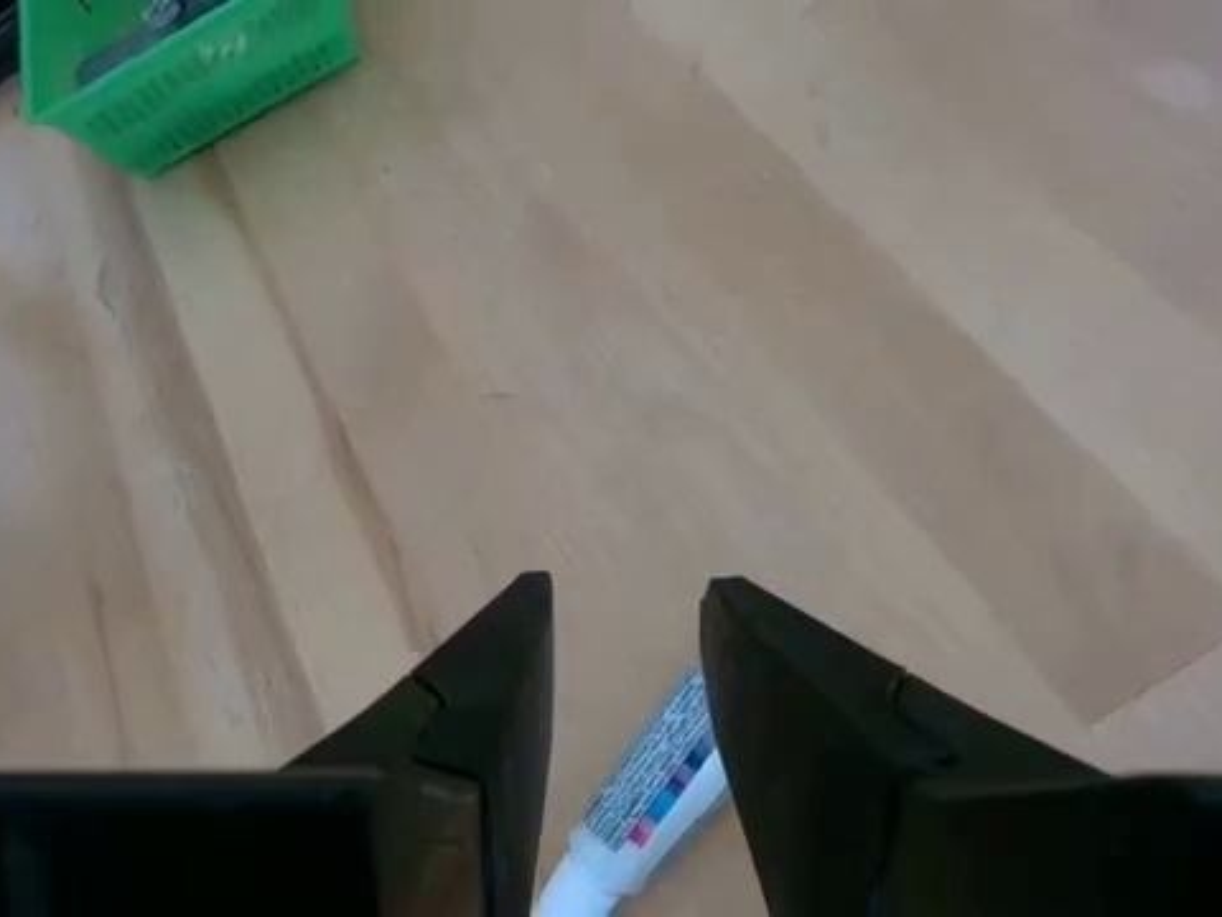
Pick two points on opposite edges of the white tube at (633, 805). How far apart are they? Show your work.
Physical span ≈ 2.2 cm
Opposite edges: (606, 785), (680, 839)
Span in pixels = √((680 − 606)² + (839 − 785)²) = 92 px
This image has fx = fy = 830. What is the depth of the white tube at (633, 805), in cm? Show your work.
Distance from the camera = focal length × physical span ÷ span in pixels = 830 × 2.2 ÷ 92 = 19.8 cm
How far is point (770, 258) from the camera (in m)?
0.280
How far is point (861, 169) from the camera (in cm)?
28.2
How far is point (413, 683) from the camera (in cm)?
7.4
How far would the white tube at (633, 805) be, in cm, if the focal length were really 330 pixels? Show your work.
Distance from the camera = focal length × physical span ÷ span in pixels = 330 × 2.2 ÷ 92 = 7.9 cm
